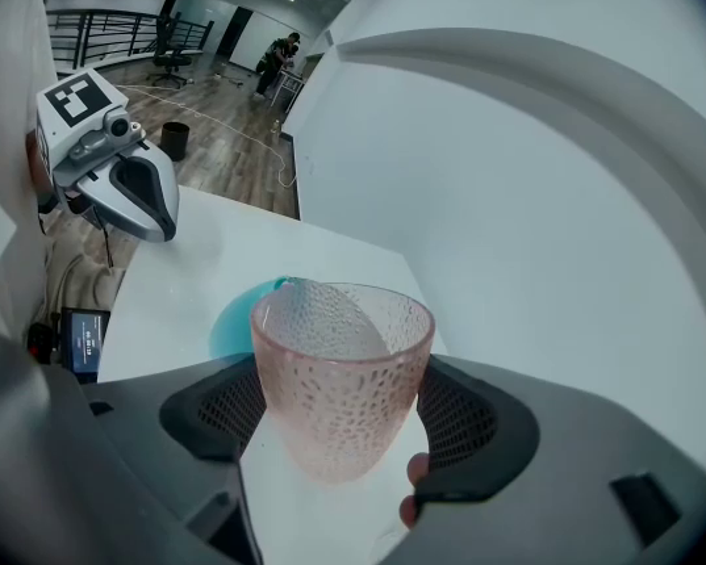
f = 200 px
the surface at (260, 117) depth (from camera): 244cm
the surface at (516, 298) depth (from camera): 39cm
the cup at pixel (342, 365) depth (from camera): 6cm
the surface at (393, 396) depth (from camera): 7cm
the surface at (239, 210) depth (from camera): 32cm
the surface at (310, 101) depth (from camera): 208cm
